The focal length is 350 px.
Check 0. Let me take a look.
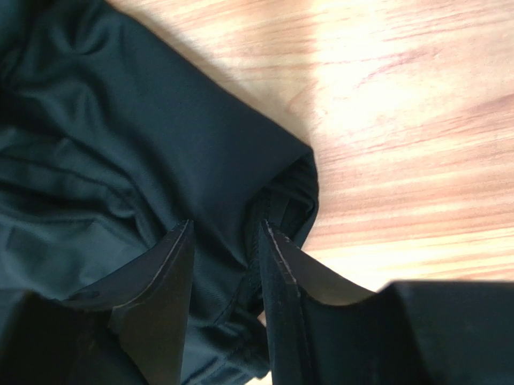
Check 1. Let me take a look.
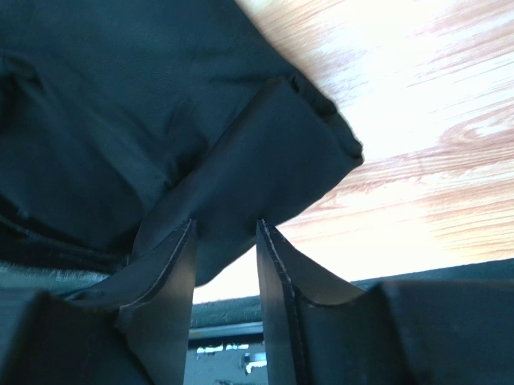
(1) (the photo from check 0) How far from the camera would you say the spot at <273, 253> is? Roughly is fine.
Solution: 11cm.
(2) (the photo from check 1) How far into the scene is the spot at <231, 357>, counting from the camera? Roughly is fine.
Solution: 25cm.
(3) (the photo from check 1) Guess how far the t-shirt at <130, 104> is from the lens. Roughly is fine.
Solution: 18cm.
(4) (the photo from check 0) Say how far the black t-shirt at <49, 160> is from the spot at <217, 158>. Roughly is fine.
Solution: 8cm.
